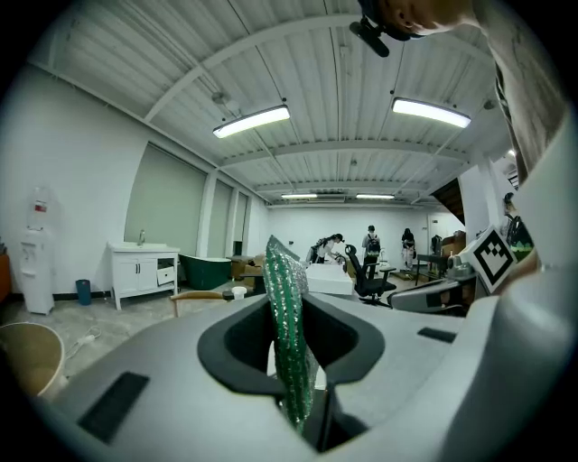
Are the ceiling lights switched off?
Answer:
No, they are lit.
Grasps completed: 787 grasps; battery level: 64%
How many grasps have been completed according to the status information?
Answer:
787 grasps
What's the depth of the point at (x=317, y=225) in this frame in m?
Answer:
4.92 m
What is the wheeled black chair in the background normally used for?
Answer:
It is normally used for sitting, typically at a desk.
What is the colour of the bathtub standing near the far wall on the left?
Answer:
The bathtub is dark green.
